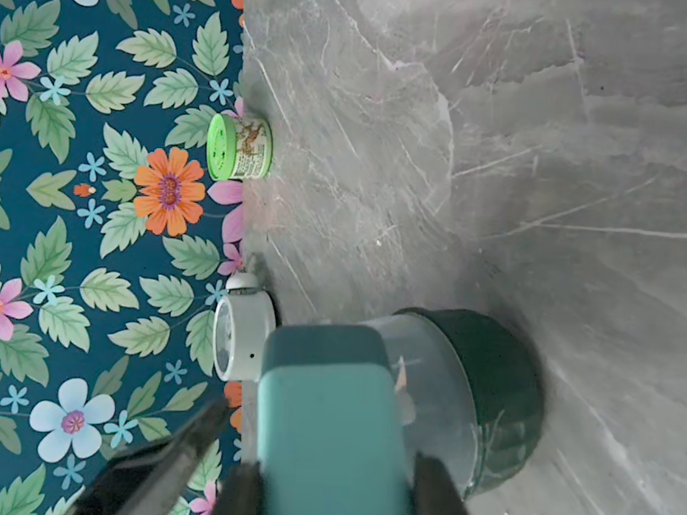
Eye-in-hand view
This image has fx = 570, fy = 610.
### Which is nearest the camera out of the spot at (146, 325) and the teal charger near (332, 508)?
The teal charger near (332, 508)

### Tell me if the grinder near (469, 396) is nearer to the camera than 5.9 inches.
No

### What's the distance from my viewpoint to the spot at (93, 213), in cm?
67.4 centimeters

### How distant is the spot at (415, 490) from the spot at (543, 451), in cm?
24.4 centimeters

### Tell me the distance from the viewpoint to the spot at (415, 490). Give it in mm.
90 millimeters

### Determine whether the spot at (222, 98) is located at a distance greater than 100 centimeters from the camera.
No

